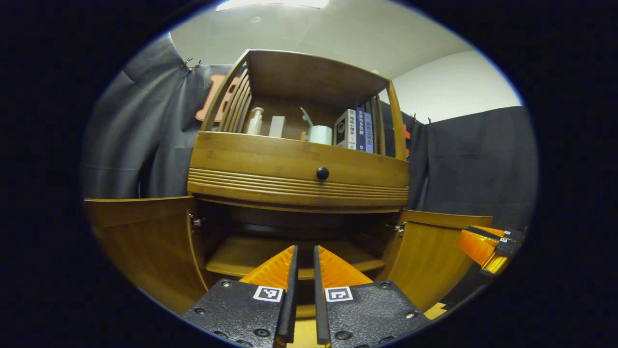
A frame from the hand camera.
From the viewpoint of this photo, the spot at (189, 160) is forty-seven centimetres away.
